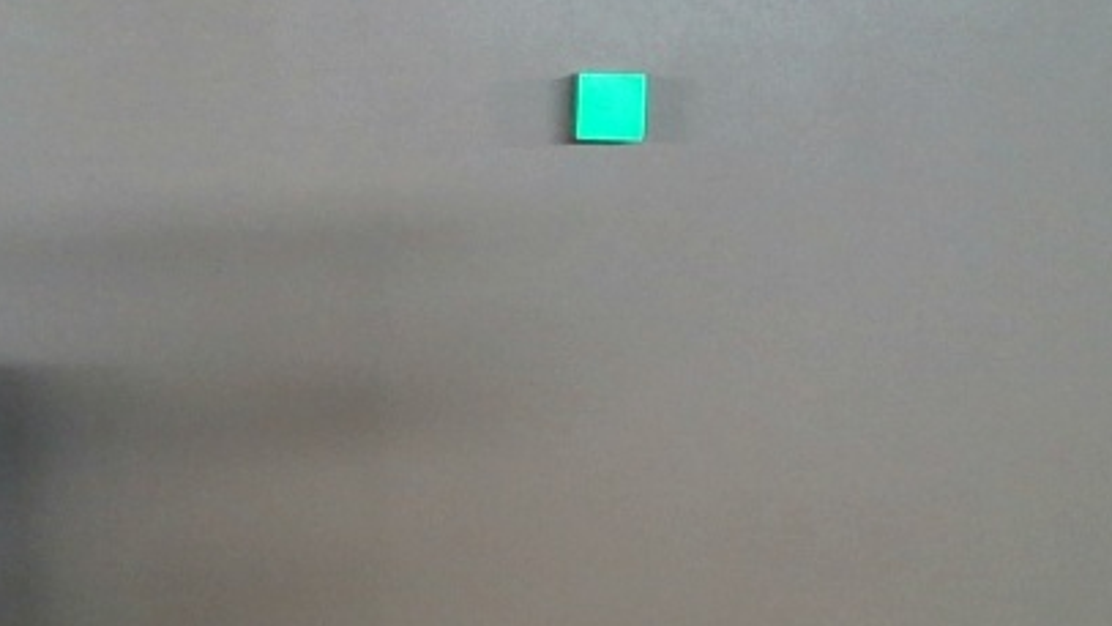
the green cube at (610, 99) measured width: 36 mm
range to the green cube at (610, 99): 557 mm
